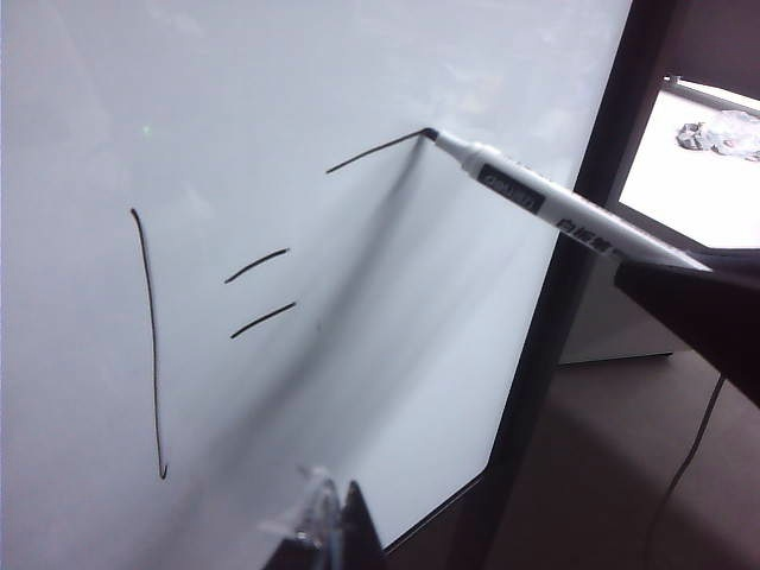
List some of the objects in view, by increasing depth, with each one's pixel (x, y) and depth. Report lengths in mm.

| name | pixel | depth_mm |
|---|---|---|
| whiteboard | [196, 314] | 202 |
| clear plastic bag | [736, 133] | 1069 |

